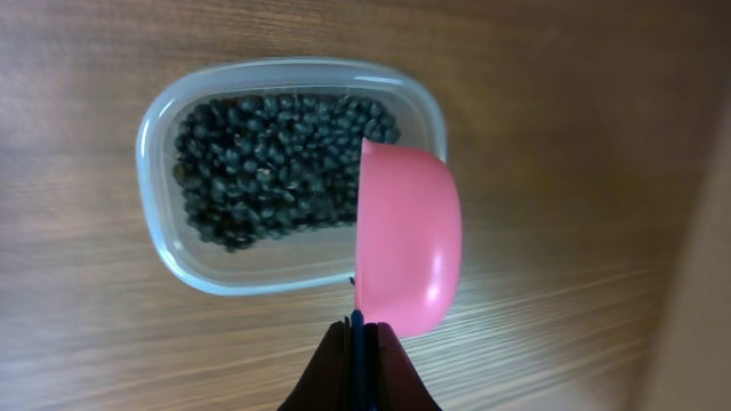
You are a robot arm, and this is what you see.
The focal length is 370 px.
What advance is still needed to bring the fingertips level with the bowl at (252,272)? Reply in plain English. The remaining forward travel before the fingers are even with the bowl at (252,272) is 4.1 inches.
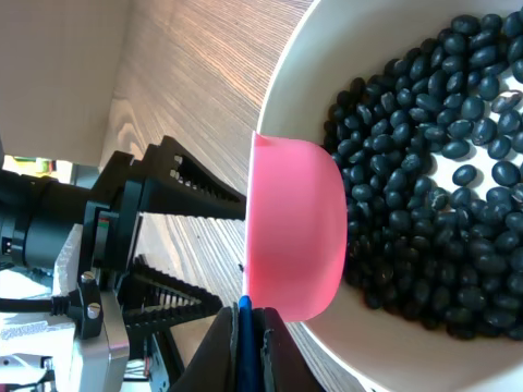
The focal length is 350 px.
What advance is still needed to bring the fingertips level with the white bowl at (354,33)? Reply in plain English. The remaining forward travel before the fingers are even with the white bowl at (354,33) is 4.4 inches.
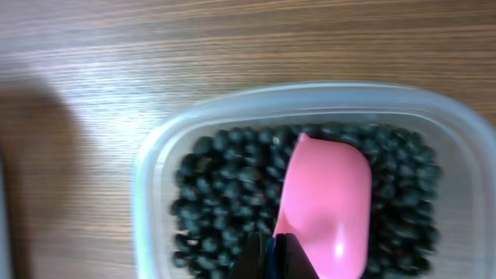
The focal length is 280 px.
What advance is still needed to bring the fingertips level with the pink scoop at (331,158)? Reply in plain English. The remaining forward travel before the fingers are even with the pink scoop at (331,158) is 1.9 inches.
